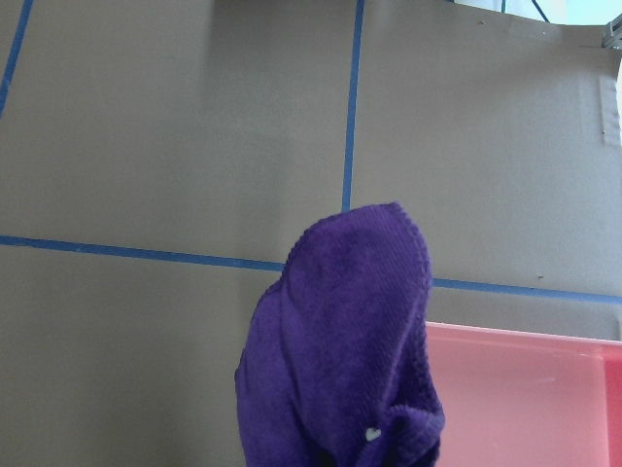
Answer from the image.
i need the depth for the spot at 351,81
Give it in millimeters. 581
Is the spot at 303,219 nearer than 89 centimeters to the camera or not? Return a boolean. True
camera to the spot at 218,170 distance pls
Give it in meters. 0.526
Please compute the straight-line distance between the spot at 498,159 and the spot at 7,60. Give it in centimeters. 60.8
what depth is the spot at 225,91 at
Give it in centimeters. 54.8
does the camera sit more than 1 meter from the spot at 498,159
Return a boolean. False
